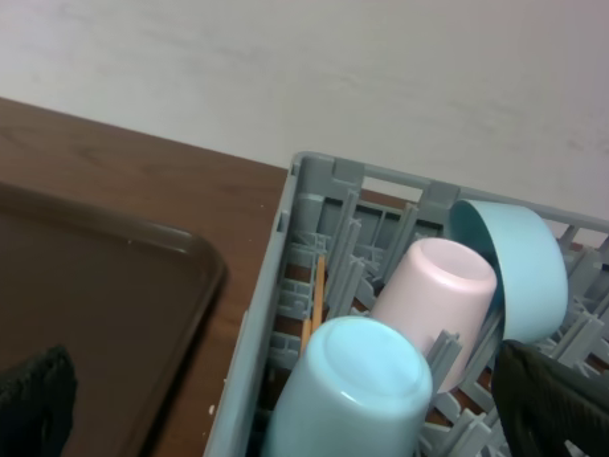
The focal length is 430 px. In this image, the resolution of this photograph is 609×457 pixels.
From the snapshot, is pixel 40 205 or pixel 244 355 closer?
pixel 244 355

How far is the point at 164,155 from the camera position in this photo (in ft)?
1.873

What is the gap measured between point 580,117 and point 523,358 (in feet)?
1.859

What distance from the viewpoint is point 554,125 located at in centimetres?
55.3

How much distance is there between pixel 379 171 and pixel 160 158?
304mm

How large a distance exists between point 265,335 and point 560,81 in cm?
50.2

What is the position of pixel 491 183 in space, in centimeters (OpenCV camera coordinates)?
(25.0, -6.1, 59.4)

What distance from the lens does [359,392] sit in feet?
0.571

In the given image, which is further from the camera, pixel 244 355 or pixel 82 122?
pixel 82 122

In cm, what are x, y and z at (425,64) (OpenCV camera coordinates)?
(14.8, -20.2, 53.6)

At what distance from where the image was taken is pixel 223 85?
1.881 feet

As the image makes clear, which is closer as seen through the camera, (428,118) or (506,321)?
(506,321)

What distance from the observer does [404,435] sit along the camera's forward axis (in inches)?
6.95

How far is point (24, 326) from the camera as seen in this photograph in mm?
285

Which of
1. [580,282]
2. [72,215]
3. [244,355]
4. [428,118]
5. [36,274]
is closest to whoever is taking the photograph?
[244,355]

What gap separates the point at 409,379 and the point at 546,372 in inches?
4.30

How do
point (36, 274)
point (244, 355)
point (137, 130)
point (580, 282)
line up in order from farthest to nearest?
1. point (137, 130)
2. point (580, 282)
3. point (36, 274)
4. point (244, 355)

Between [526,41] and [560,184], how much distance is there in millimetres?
192

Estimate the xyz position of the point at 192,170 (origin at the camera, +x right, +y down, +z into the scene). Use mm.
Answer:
(-147, -76, 552)

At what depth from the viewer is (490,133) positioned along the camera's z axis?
0.564 meters

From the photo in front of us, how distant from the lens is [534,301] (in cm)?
28.2

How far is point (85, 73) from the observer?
58.5 cm

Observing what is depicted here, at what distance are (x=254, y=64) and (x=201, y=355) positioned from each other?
39.7cm
